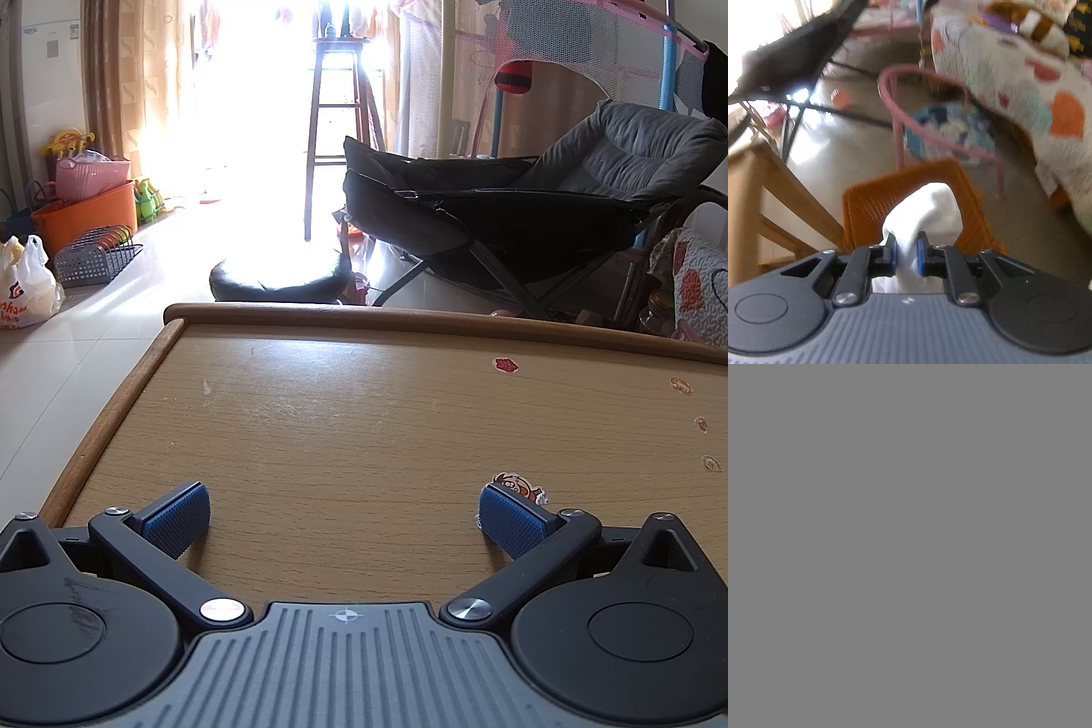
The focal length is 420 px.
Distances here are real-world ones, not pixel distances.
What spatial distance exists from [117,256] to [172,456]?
1.649 meters

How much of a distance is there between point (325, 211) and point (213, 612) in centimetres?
188.7

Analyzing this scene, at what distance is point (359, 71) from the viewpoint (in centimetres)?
147.2

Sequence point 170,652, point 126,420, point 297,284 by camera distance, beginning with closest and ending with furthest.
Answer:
1. point 170,652
2. point 126,420
3. point 297,284

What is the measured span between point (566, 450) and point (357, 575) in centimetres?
11.9

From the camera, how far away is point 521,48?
147.7cm

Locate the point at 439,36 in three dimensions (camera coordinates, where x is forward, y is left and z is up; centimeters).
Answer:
(104.3, -25.2, 106.6)

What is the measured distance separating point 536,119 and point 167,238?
85.51 inches

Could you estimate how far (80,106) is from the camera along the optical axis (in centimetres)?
182.5

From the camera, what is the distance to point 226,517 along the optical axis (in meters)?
0.150

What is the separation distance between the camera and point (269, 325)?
266 millimetres

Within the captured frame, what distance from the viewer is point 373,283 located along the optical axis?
1.305 metres

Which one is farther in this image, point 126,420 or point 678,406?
point 678,406

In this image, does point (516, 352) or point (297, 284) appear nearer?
point (516, 352)

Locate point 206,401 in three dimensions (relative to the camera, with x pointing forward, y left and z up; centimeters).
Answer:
(20.4, 8.0, -1.9)

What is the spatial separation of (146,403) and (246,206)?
7.487 feet

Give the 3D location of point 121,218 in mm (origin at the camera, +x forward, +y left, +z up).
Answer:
(1673, 1125, 701)

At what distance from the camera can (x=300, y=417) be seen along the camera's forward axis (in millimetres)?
198

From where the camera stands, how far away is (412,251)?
0.704 m

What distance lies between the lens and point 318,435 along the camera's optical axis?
0.621 ft

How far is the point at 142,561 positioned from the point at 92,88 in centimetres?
302.4

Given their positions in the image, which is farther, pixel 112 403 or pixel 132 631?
pixel 112 403

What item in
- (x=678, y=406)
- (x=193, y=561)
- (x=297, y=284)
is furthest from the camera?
(x=297, y=284)
